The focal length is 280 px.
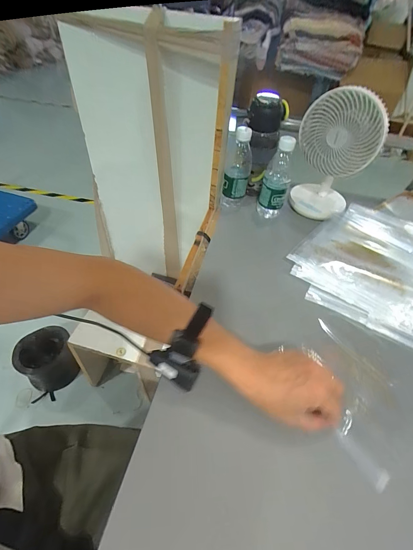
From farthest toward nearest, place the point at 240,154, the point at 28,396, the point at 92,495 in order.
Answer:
the point at 28,396 → the point at 240,154 → the point at 92,495

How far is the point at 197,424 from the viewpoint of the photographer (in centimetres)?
37.7

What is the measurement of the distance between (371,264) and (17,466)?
2.161 ft

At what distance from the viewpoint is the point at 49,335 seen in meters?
1.01

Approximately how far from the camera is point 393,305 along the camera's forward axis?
0.48m

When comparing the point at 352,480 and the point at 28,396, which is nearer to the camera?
the point at 352,480

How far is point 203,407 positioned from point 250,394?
0.08m

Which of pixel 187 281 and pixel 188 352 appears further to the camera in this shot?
pixel 187 281

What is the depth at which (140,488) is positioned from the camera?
35.8cm

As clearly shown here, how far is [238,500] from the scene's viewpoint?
1.171 feet

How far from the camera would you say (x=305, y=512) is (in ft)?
1.11

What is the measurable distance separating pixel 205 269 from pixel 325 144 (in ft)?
1.18

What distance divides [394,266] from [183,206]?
54.2cm

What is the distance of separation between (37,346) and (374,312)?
103.0cm

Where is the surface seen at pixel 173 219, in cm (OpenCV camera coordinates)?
(-10.1, -17.0, 85.8)

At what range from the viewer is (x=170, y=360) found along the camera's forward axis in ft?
1.21

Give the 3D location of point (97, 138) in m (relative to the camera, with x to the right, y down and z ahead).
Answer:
(-0.339, -0.424, 0.871)

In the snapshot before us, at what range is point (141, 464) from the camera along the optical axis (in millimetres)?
362

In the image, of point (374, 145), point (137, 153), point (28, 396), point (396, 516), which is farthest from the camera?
point (28, 396)

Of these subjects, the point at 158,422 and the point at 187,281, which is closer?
the point at 158,422

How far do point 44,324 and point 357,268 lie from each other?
1.02 meters

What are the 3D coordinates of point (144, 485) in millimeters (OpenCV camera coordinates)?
(-79, 270, 360)

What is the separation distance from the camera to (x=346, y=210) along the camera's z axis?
2.099ft
